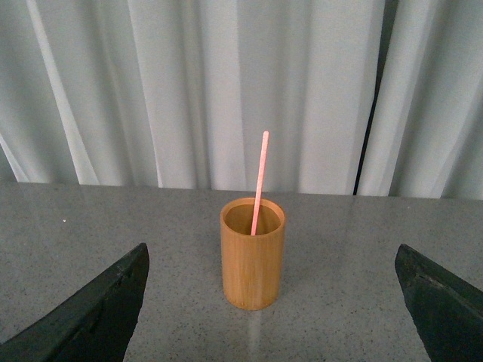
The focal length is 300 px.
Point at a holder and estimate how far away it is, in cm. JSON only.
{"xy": [253, 253], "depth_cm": 34.7}
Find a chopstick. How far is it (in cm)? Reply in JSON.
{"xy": [260, 182], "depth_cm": 39.6}
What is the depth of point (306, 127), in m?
0.59
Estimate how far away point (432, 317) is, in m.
0.08
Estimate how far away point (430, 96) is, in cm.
56.9
